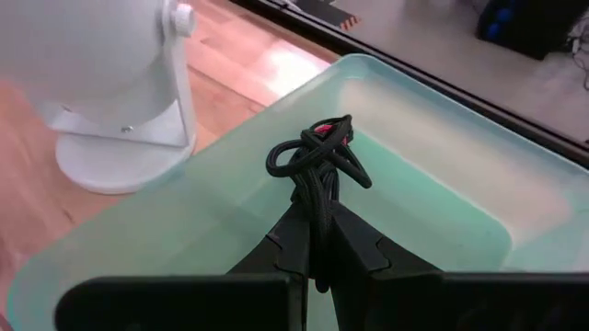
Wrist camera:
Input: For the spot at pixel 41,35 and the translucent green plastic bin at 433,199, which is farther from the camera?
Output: That would be the translucent green plastic bin at 433,199.
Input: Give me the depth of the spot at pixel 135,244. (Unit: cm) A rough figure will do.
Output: Maybe 19 cm.
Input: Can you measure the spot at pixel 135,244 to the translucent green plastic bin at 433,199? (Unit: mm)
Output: Around 220 mm, point to point.
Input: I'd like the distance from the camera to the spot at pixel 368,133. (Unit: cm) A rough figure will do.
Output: The camera is 28 cm from the spot at pixel 368,133.
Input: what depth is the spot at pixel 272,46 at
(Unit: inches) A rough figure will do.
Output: 14 in.
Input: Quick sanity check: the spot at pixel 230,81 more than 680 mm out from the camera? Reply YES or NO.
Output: NO
